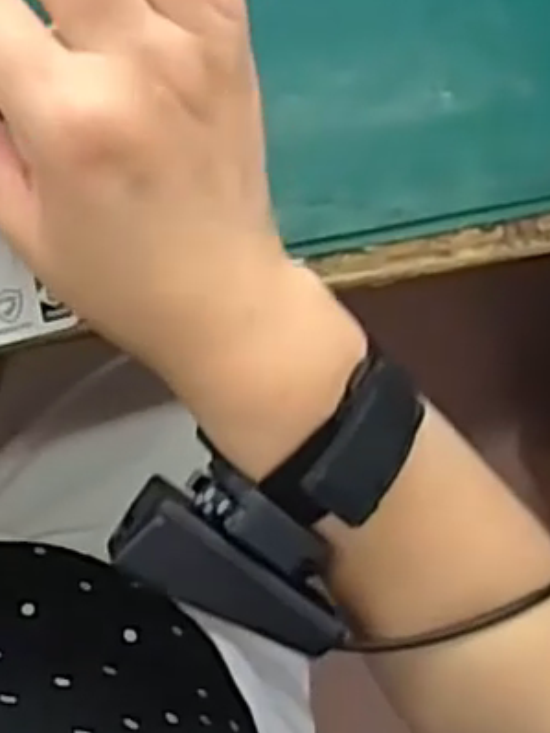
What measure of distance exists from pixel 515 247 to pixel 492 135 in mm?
40

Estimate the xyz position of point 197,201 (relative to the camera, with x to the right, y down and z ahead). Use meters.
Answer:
(-0.021, -0.044, 0.313)

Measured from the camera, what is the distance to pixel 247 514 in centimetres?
32.7

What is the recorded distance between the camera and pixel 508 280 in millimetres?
1228

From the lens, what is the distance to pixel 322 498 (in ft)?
1.06

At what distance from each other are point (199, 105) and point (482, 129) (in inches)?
5.54

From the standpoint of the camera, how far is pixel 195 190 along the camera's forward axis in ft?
1.02

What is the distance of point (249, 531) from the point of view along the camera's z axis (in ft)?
1.07

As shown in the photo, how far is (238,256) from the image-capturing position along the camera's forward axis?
1.069ft

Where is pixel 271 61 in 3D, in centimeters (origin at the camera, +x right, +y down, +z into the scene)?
(-0.2, -10.1, 39.4)

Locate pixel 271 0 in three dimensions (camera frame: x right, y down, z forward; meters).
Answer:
(-0.002, -0.121, 0.395)

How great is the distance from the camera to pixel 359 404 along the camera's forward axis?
333 mm

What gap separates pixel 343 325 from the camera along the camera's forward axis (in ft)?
1.14

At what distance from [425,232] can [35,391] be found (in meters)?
0.28

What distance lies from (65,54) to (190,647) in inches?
11.38

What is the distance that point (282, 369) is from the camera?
333 millimetres
